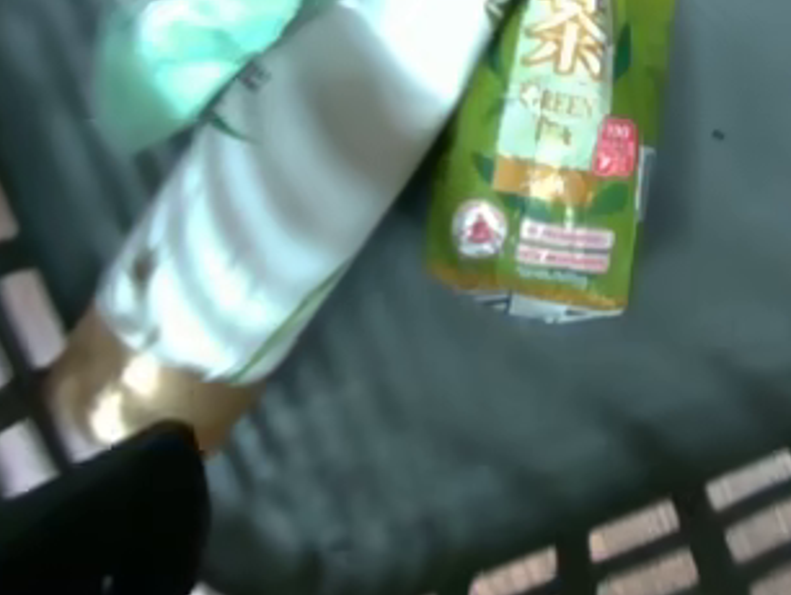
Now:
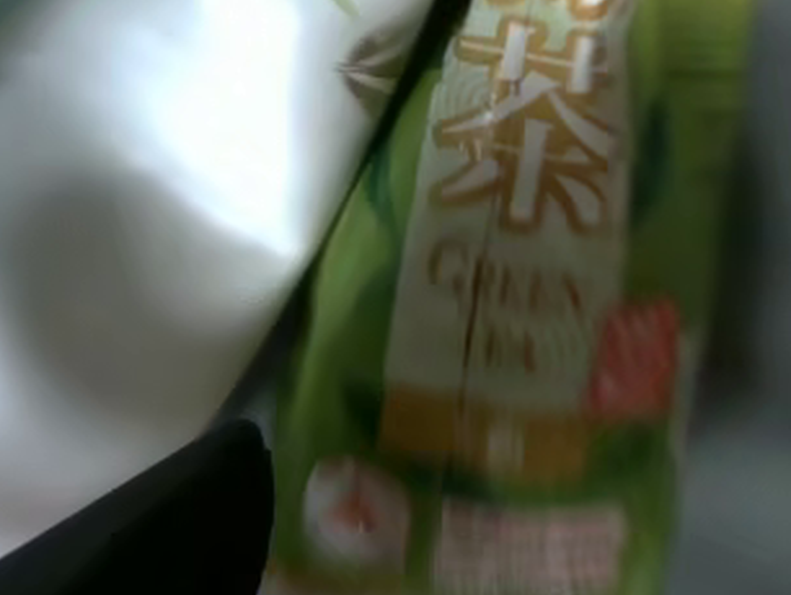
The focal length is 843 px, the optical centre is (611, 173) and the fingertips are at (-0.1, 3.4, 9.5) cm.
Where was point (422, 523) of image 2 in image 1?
[514, 227]
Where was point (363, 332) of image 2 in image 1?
[486, 131]
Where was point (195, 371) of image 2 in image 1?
[399, 159]
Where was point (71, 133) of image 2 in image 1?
[355, 33]
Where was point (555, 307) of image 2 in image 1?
[580, 114]
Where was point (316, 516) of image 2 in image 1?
[459, 235]
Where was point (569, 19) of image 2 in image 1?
out of view
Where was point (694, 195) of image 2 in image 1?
[644, 79]
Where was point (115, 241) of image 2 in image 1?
[369, 86]
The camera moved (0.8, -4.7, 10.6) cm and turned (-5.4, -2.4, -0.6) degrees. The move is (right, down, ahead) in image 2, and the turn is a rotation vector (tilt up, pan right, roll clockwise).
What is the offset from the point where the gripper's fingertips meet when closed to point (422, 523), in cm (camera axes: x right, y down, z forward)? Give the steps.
Same point in image 1: (514, 227)
Lens distortion: small
Corrected for the turn = (514, 227) rotated by (5.4, 2.4, 0.6) degrees = (550, 147)
Parallax in y = 147 − 523 = -376 px
Pixels from centre = 147 − 173 = -26 px
Depth = (focal length × move down − pixels from centre × move ahead) / parallax = (843 × (-4.7) − (-26) × 10.6) / (-376) = (-3962.1 − (-275.6)) / (-376) = -3686.5 / (-376) = 9.8 cm
Right of the camera = (x − centre x) × depth / focal length = (422 − 611) × 9.8 / 843 = -2.2 cm
Down from the camera = (y − centre y) × depth / focal length = (523 − 173) × 9.8 / 843 = 4.1 cm
Offset = (right, down, depth) − fingertips = (-2.2, 4.1, 9.8) − (-0.1, 3.4, 9.5) = (-2.1, 0.7, 0.3) cm
Between the fingers? maybe
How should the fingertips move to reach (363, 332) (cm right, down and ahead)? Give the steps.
Same point in image 1: (486, 131)
Lens distortion: small
Corrected for the turn = (486, 131) rotated by (5.4, 2.4, 0.6) degrees = (522, 50)
Parallax in y = 50 − 332 = -282 px
Pixels from centre = 50 − 173 = -123 px
Depth = (focal length × move down − pixels from centre × move ahead) / parallax = (843 × (-4.7) − (-123) × 10.6) / (-282) = (-3962.1 − (-1303.8)) / (-282) = -2658.3 / (-282) = 9.4 cm
Right of the camera = (x − centre x) × depth / focal length = (363 − 611) × 9.4 / 843 = -2.8 cm
Down from the camera = (y − centre y) × depth / focal length = (332 − 173) × 9.4 / 843 = 1.8 cm
Offset = (right, down, depth) − fingertips = (-2.8, 1.8, 9.4) − (-0.1, 3.4, 9.5) = (-2.7, -1.6, -0.1) cm
Between the fingers? maybe
